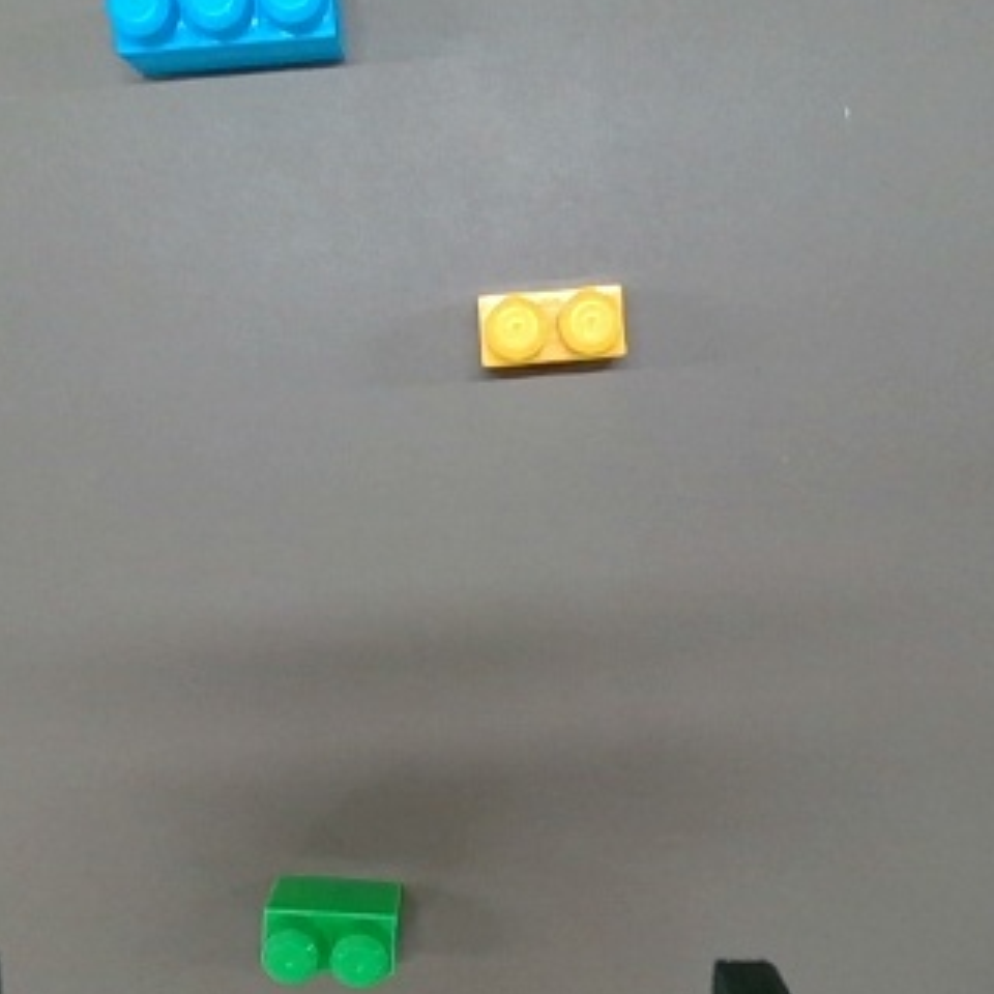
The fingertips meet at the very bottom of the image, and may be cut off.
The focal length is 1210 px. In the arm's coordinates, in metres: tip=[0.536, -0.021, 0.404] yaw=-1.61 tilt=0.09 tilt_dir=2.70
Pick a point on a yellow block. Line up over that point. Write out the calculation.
Yellow block: at (542, 327)
Where the gripper would land: (447, 514)
Gap right in the picture ≈ 0.044 m
Gap up in the picture ≈ 0.087 m
Picture right, in the arm's axes = (cos(yaw), sin(yaw)) = (cos(-1.61), sin(-1.61)) = (-0.039, -0.999)
Picture up, in the arm's axes = (-sin(yaw), cos(yaw)) = (0.999, -0.039)
Move = gap right * picture right + gap up * picture up = 0.044 * (-0.039, -0.999) + 0.087 * (0.999, -0.039) = (0.085, -0.047) m
Goal = tip + move = (0.536, -0.021) + (0.085, -0.047) = (0.621, -0.068) m
Length of the move = sqrt(0.085^2 + (-0.047)^2) = 0.097 m
Lined up to begin with (within 0.02 m)? 0.097 >= 0.02, so no
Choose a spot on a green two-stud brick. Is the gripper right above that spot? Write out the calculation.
Green two-stud brick: at (337, 927)
Where the gripper would land: (447, 514)
Gap right in the picture ≈ -0.055 m
Gap up in the picture ≈ -0.192 m
Picture right, in the arm's axes = (cos(yaw), sin(yaw)) = (cos(-1.61), sin(-1.61)) = (-0.039, -0.999)
Picture up, in the arm's axes = (-sin(yaw), cos(yaw)) = (0.999, -0.039)
Move = gap right * picture right + gap up * picture up = -0.055 * (-0.039, -0.999) + (-0.192) * (0.999, -0.039) = (-0.190, 0.062) m
Goal = tip + move = (0.536, -0.021) + (-0.190, 0.062) = (0.346, 0.041) m
Length of the move = sqrt((-0.190)^2 + 0.062^2) = 0.200 m
Lined up (within 0.02 m)? 0.200 >= 0.02, so no
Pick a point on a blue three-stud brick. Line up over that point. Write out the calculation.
Blue three-stud brick: at (218, 17)
Where the gripper would land: (447, 514)
Gap right in the picture ≈ -0.090 m
Gap up in the picture ≈ 0.217 m
Picture right, in the arm's axes = (cos(yaw), sin(yaw)) = (cos(-1.61), sin(-1.61)) = (-0.039, -0.999)
Picture up, in the arm's axes = (-sin(yaw), cos(yaw)) = (0.999, -0.039)
Move = gap right * picture right + gap up * picture up = -0.090 * (-0.039, -0.999) + 0.217 * (0.999, -0.039) = (0.220, 0.081) m
Goal = tip + move = (0.536, -0.021) + (0.220, 0.081) = (0.756, 0.060) m
Length of the move = sqrt(0.220^2 + 0.081^2) = 0.234 m
Lined up to begin with (within 0.02 m)? 0.234 >= 0.02, so no
